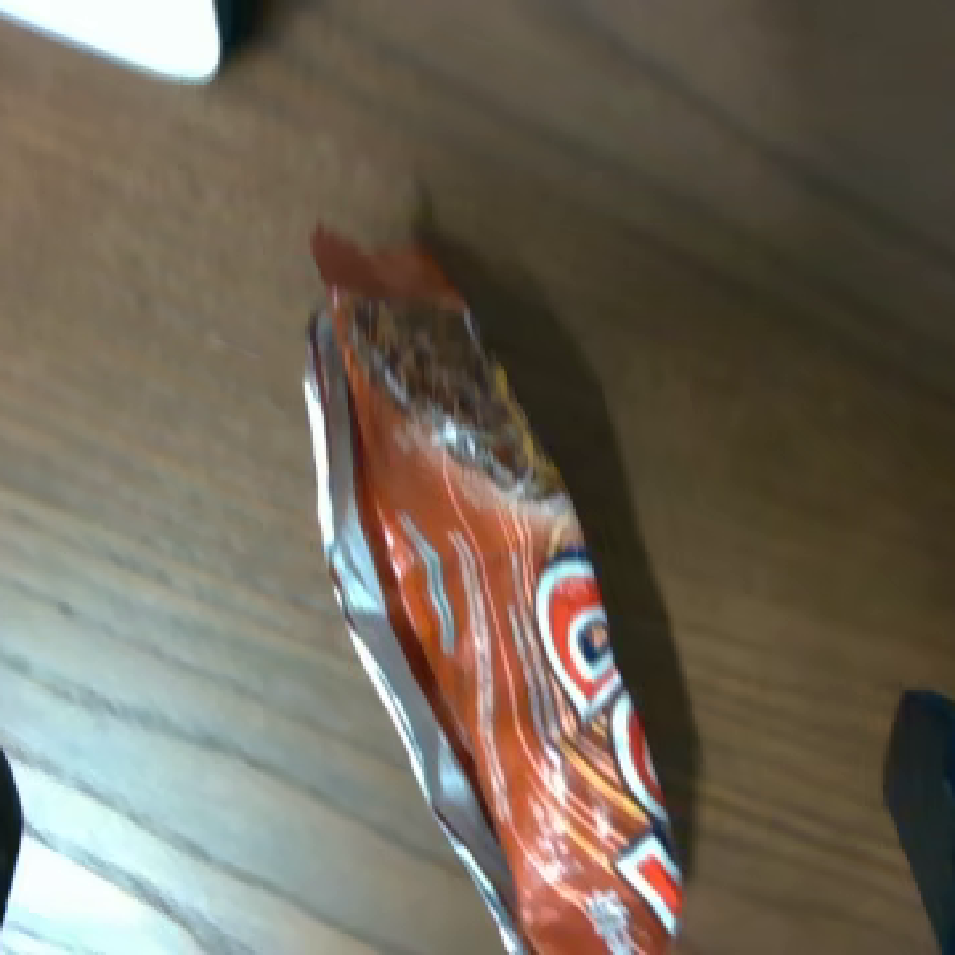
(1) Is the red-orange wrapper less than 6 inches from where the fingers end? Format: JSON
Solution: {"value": true}
